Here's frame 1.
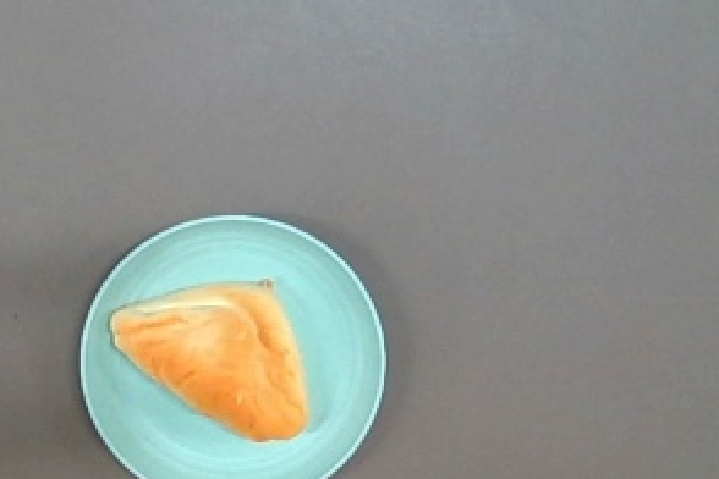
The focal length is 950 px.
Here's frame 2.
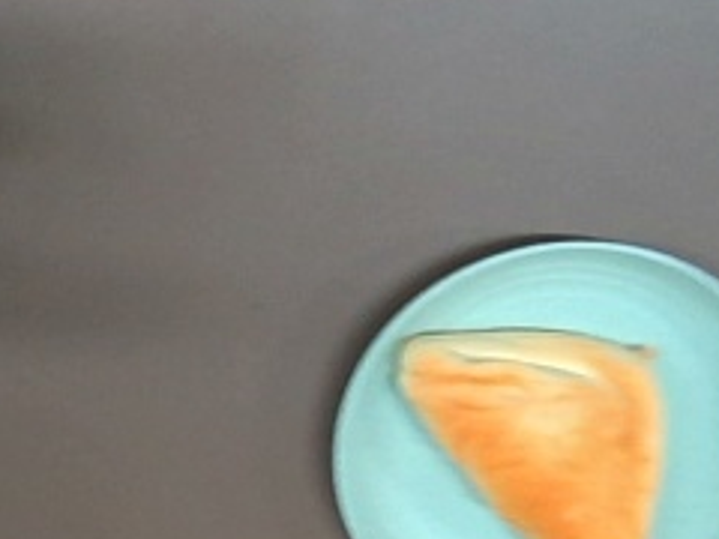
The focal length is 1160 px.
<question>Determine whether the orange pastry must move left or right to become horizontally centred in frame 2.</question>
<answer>Left.</answer>
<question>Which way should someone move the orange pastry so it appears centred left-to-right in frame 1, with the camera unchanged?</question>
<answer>Right.</answer>
